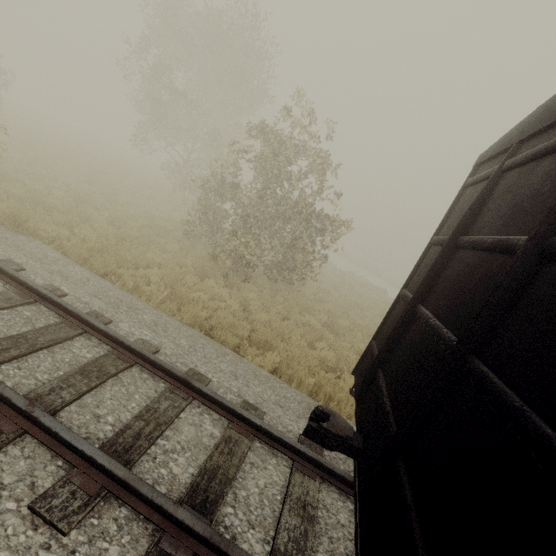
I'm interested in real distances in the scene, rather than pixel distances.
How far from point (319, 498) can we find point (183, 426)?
1.97m

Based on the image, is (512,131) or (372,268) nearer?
(512,131)

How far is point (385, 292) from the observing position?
88.1 feet

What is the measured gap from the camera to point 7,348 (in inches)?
140

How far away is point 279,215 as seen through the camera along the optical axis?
476 inches

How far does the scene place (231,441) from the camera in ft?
12.1

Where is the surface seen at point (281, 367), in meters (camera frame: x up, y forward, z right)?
(-2.18, 6.80, 0.07)

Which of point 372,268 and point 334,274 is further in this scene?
point 372,268

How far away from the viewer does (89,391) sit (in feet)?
11.6

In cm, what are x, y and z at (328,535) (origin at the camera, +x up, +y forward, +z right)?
(-295, 318, 58)

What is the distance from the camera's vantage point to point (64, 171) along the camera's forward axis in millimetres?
15781

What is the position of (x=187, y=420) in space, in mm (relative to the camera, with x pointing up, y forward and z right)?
(-1939, 3771, -1232)

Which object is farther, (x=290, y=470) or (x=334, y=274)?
(x=334, y=274)

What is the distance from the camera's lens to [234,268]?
12.0m

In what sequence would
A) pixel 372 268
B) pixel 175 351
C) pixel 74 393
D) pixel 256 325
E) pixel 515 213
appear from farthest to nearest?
pixel 372 268 > pixel 256 325 > pixel 175 351 > pixel 74 393 > pixel 515 213

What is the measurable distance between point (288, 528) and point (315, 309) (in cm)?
906

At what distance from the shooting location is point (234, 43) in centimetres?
1898

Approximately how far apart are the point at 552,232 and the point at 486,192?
1512 mm

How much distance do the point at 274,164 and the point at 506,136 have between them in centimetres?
851

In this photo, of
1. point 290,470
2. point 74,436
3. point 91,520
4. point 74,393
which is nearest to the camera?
point 91,520

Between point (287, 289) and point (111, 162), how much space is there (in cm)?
2446

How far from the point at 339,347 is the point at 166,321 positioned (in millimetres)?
5719
